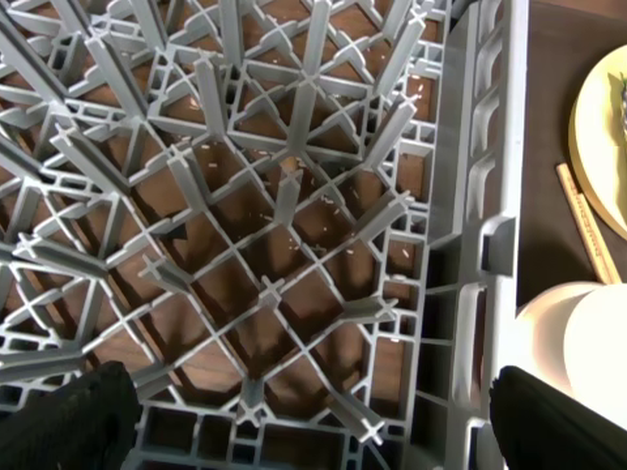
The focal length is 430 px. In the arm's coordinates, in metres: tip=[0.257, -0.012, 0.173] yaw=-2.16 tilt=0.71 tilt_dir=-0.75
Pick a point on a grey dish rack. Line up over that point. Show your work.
Grey dish rack: at (282, 196)
Going straight down, the gripper lands at: (272, 356)
Error right in the image ≈ 0.000 m
Error up in the image ≈ 0.084 m
Image right, in the arm's axes = (cos(yaw), sin(yaw)) = (cos(-2.16), sin(-2.16)) = (-0.556, -0.831)
Image up, in the arm's axes = (-sin(yaw), cos(yaw)) = (0.831, -0.556)
Move = error right × image right + error up × image up = 0.000 × (-0.556, -0.831) + 0.084 × (0.831, -0.556) = (0.070, -0.047) m
New position = tip + move = (0.257, -0.012) + (0.070, -0.047) = (0.327, -0.059) m
Length of the move = √(0.070² + (-0.047)²) = 0.084 m
Lined up before moving (within 0.02 m)? 0.084 ≥ 0.02, so no
